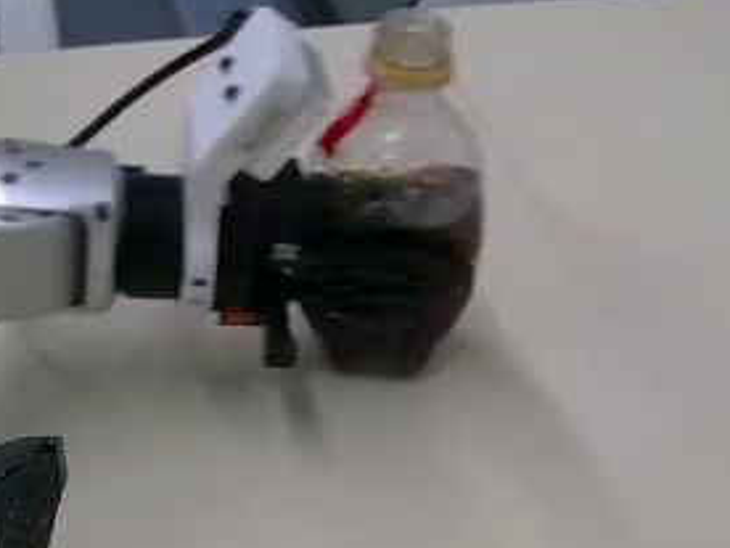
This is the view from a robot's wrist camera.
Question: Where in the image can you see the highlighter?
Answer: not in this picture

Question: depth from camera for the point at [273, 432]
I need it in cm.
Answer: 41.9 cm

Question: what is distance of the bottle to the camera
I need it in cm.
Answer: 40.0 cm

